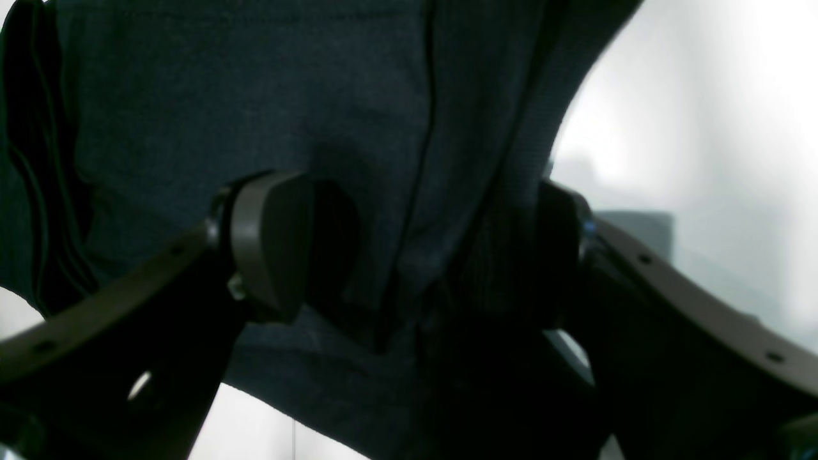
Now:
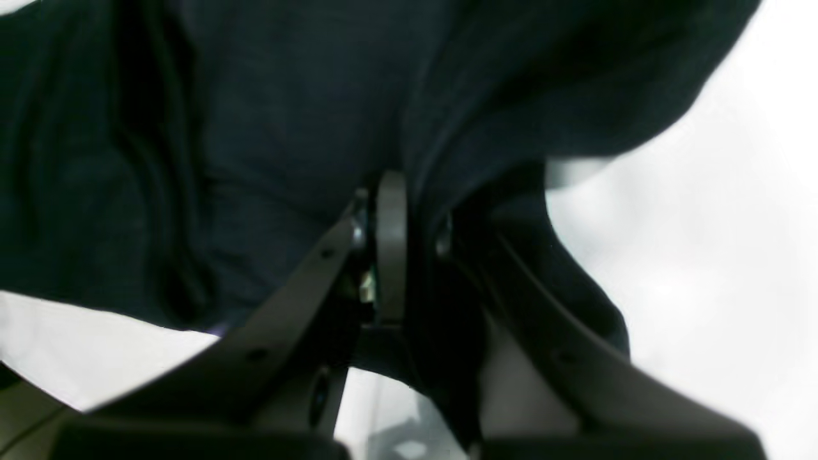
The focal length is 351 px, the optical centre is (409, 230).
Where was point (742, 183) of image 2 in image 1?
[748, 87]
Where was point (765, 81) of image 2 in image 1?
out of view
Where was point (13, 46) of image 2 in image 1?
out of view
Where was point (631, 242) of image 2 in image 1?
hidden
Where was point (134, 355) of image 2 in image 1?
hidden
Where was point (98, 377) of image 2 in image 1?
hidden
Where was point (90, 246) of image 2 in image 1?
[4, 247]
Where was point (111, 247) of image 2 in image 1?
[16, 247]
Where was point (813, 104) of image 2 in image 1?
out of view
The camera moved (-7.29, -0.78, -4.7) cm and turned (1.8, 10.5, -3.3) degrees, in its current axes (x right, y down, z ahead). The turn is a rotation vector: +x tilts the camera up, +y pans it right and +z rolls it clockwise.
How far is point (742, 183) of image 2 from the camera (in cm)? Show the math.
Match in image 1: (748, 87)
Lens distortion: small
With the camera's turn undone = (748, 87) rotated by (-1.8, -10.5, 3.3) degrees = (645, 133)
Disparity in x = 645 - 742 = -97 px
Pixels from centre = 645 - 409 = 236 px
Depth = (focal length · move right - pixels from centre · move ahead) / disparity = (351 · (-7.29) - 236 · (-4.7)) / (-97) = (-2558.79 - (-1109.2)) / (-97) = -1449.59 / (-97) = 14.9 cm
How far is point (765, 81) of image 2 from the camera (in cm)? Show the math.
Match in image 1: out of view, so can't triangulate
Depth ≈ 13.8 cm
